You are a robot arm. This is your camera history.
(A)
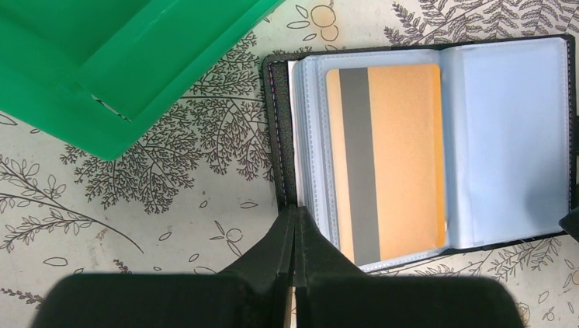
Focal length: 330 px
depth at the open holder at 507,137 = 6.1 inches
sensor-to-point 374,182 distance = 5.7 inches
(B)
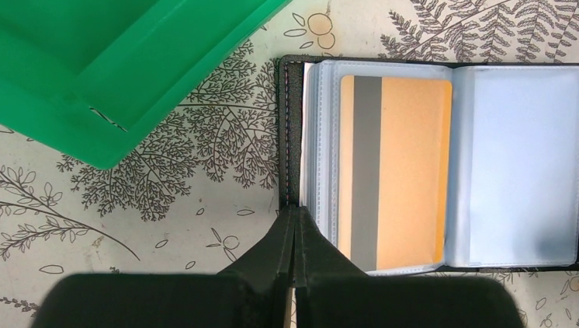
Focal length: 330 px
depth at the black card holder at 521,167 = 6.0 inches
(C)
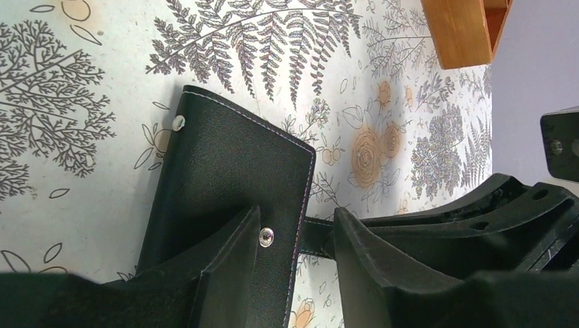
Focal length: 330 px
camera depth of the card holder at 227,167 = 5.6 inches
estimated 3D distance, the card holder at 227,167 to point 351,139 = 4.5 inches
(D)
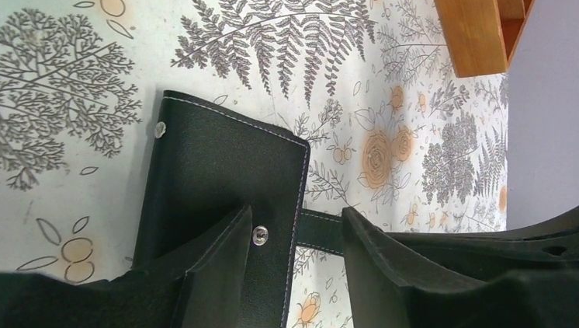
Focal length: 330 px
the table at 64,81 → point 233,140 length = 2.5 inches
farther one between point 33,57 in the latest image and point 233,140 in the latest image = point 233,140 in the latest image
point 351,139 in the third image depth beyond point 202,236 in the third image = 3.7 inches
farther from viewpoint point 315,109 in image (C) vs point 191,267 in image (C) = point 315,109 in image (C)
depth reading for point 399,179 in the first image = 5.8 inches
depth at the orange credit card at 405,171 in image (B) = 5.7 inches
